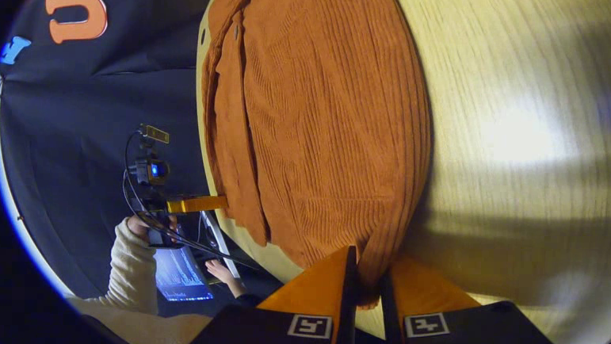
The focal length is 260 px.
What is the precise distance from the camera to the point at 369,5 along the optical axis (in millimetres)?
107

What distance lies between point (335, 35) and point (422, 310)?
16.4 centimetres

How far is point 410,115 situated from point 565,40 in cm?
7.6

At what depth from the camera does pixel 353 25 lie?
0.120 metres

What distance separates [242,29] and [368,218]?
29.3 centimetres

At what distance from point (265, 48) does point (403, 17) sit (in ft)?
0.535

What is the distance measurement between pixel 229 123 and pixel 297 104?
0.204 m

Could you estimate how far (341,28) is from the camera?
12.7cm

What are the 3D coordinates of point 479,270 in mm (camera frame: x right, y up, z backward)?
(78, -58, -93)

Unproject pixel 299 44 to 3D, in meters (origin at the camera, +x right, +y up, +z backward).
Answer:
(-0.009, 0.105, -0.168)

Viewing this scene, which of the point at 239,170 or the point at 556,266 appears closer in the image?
the point at 556,266

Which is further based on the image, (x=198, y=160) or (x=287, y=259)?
(x=198, y=160)

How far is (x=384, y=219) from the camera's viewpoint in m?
0.114

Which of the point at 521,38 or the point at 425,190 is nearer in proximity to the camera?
the point at 521,38

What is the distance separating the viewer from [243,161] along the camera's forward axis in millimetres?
314

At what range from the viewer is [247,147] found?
28.6cm

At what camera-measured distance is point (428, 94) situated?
98 millimetres

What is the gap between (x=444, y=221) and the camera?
0.106m

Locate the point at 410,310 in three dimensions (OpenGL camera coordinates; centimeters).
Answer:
(3.2, -5.7, -7.3)

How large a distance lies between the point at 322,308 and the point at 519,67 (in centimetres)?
12.5

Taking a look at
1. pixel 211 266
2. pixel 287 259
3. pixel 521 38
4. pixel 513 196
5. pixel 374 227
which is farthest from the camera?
pixel 211 266

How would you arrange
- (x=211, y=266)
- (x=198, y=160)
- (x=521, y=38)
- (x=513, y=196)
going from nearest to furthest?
(x=521, y=38)
(x=513, y=196)
(x=211, y=266)
(x=198, y=160)

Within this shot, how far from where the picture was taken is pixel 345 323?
73 mm
